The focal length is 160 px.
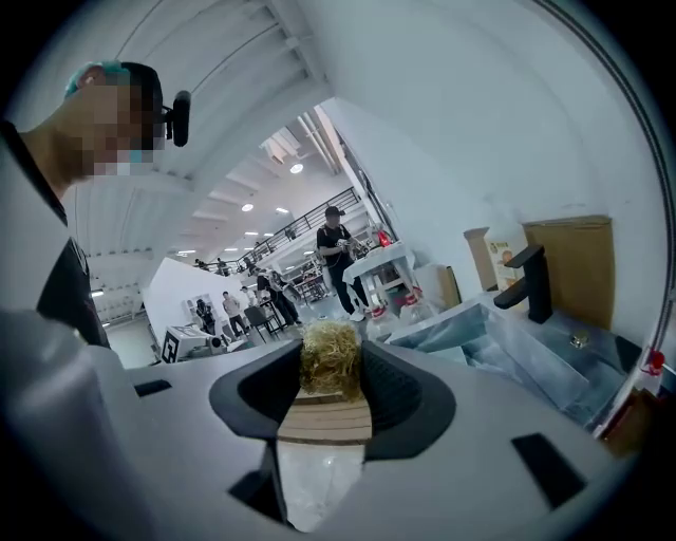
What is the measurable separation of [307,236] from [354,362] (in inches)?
235.86

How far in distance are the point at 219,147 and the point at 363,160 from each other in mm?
1829

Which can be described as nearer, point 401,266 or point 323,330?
point 323,330

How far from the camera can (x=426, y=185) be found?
0.784 meters

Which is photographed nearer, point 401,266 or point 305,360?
point 305,360

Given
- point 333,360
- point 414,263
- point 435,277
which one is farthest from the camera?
point 414,263

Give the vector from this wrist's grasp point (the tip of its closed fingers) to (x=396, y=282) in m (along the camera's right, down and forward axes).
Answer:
(0.586, 0.117, 1.370)

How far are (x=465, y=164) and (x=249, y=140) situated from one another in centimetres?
186.3

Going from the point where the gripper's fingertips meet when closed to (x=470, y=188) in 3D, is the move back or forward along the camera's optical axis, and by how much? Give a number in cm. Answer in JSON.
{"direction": "forward", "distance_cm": 33.7}

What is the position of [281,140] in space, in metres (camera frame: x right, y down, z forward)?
(-1.643, -3.736, 3.915)

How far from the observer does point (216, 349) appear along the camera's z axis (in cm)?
22.3

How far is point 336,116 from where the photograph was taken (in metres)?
1.797

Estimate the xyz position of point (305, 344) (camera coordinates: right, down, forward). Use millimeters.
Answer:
(-19, 49, 91)

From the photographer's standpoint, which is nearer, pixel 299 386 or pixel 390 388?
pixel 390 388

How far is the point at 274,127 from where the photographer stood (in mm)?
1247

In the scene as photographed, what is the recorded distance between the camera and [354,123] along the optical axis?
131.1 centimetres

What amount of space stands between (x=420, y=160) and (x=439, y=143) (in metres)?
0.229

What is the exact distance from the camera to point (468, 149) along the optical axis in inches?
13.76

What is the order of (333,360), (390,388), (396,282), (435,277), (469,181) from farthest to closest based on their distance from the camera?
(396,282), (435,277), (469,181), (333,360), (390,388)

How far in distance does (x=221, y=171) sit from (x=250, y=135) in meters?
0.521

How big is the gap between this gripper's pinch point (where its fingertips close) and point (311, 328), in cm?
1.6

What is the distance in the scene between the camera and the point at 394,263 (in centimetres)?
144.2

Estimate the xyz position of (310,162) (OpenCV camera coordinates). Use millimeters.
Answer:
(-977, -3789, 5254)

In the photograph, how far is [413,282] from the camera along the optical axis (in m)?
1.351

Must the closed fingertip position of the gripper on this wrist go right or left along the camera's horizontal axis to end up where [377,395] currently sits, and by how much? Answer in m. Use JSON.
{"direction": "right", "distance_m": 0.029}

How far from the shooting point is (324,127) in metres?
3.704

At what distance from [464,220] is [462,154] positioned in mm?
295
